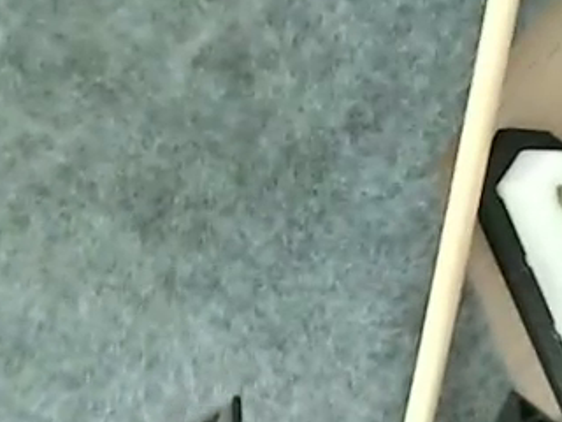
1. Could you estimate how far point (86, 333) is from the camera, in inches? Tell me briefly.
Seen from the camera, point (86, 333) lies at a depth of 6.1in.
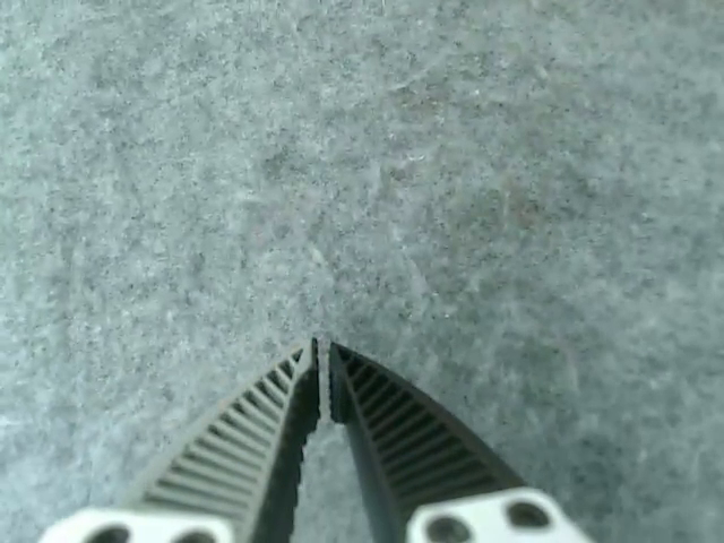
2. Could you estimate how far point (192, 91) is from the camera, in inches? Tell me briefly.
Seen from the camera, point (192, 91) lies at a depth of 7.0in.
